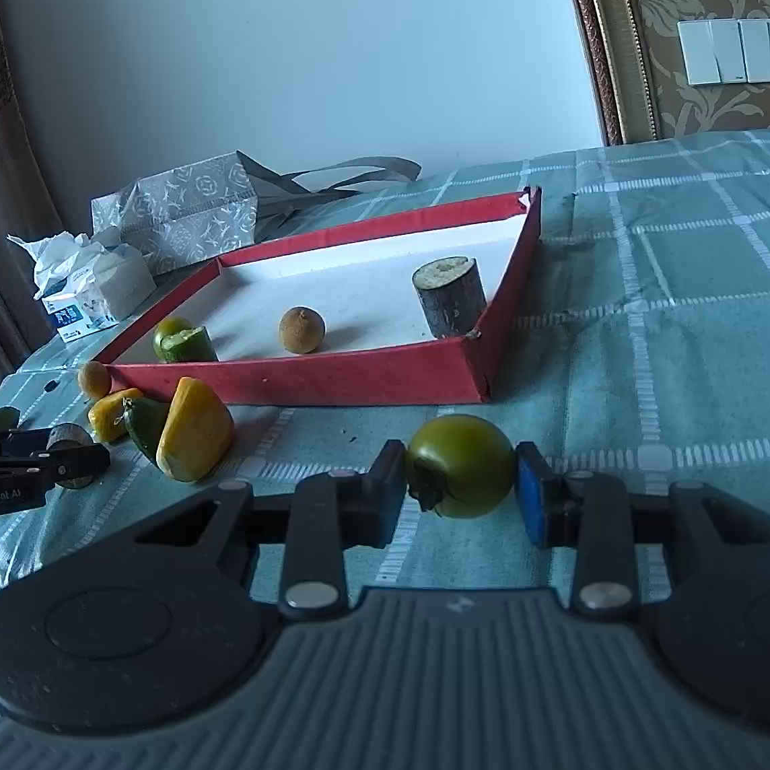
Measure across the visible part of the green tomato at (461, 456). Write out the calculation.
Real size ≈ 2.9 cm
Edge pixels: (461, 414), (461, 518)
Size in pixels = 518 - 414 = 104 px
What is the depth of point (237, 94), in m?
0.759
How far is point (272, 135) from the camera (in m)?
0.792
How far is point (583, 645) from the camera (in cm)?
4.8
